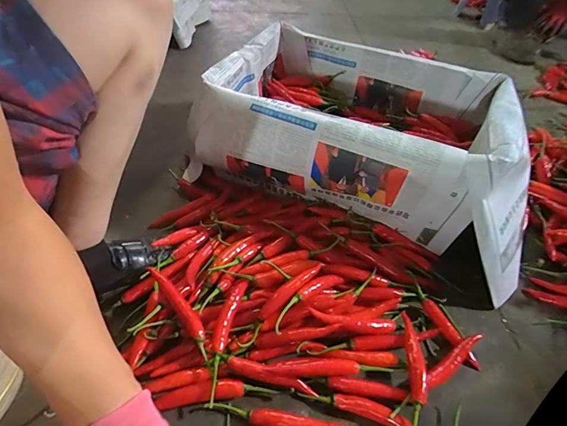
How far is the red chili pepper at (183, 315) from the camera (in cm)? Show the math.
Edges: (149, 267), (207, 360)
Real size ≈ 14.3 cm
Size in pixels = √((207 - 149)² + (360 - 267)²) = 110 px
Focal length ≈ 380 px
Depth = focal length × real size / size in pixels = 380 × 14.3 / 110 = 49.4 cm
